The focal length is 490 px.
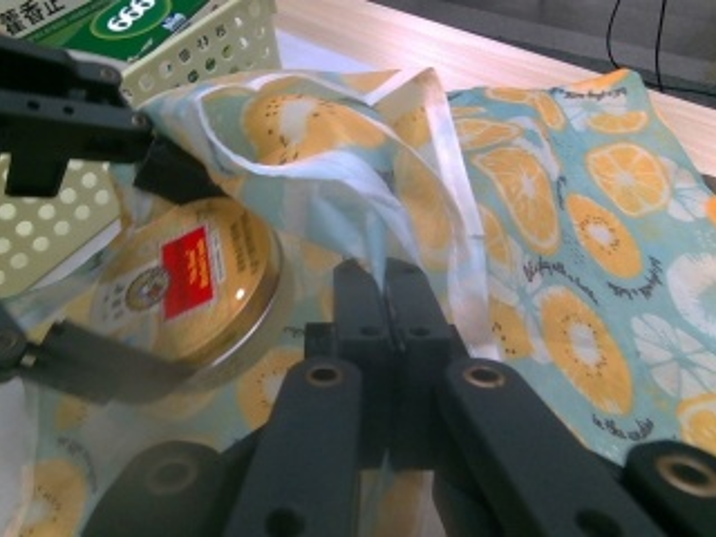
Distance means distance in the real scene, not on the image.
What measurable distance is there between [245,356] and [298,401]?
10.0cm

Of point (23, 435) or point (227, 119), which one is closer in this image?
point (227, 119)

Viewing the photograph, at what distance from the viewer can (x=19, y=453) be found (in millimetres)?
230

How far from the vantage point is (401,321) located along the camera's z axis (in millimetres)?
84

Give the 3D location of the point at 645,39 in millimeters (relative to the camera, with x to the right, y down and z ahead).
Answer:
(777, -623, 1355)

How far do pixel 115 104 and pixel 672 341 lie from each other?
0.24 m

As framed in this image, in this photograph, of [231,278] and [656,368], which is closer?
[231,278]

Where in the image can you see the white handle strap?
(464, 222)

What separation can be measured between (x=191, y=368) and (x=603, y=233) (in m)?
0.21

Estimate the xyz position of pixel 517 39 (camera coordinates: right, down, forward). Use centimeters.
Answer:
(46.6, -67.2, 144.5)

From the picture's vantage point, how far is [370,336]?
0.262 ft

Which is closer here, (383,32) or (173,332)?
(173,332)

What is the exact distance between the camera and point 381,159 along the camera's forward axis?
0.428 ft

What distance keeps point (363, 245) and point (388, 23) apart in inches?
15.45

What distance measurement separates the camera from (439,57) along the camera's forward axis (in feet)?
1.34

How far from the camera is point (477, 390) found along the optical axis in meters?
0.07

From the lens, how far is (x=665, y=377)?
20.1 centimetres

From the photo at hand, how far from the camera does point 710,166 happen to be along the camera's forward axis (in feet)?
1.02
